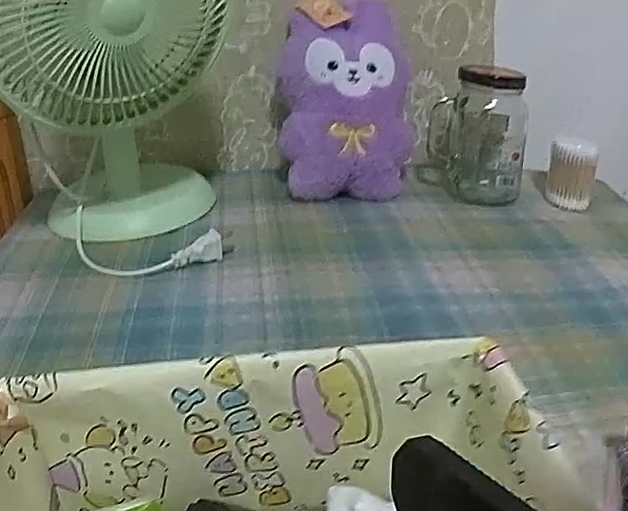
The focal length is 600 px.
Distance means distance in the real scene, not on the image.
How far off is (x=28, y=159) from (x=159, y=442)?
0.561 m

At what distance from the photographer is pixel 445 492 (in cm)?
8.9

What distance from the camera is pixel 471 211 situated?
1.999 feet

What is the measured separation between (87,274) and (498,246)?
1.192 ft

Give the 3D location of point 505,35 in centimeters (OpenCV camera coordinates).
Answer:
(23.3, -27.0, 66.6)

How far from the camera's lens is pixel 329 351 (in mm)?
216

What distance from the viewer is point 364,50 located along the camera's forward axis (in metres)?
0.595

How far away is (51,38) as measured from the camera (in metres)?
0.404

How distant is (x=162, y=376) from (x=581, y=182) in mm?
564

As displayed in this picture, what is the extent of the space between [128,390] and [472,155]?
495mm

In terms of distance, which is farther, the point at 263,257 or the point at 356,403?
the point at 263,257

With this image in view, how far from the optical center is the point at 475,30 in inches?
26.04

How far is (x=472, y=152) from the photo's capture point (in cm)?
60.7

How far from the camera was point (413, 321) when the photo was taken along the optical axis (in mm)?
417

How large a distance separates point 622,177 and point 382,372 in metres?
0.700

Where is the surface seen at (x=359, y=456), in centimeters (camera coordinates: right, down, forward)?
(1.9, 8.0, 23.0)

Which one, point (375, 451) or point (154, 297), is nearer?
point (375, 451)

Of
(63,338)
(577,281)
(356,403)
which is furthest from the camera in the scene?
(577,281)

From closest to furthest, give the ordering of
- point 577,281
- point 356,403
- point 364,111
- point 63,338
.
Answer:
point 356,403 → point 63,338 → point 577,281 → point 364,111

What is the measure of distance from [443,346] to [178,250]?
332 millimetres

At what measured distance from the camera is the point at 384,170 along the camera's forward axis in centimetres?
61.0

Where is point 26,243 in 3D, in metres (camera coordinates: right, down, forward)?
(-0.274, -0.018, 0.532)

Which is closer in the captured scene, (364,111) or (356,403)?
(356,403)
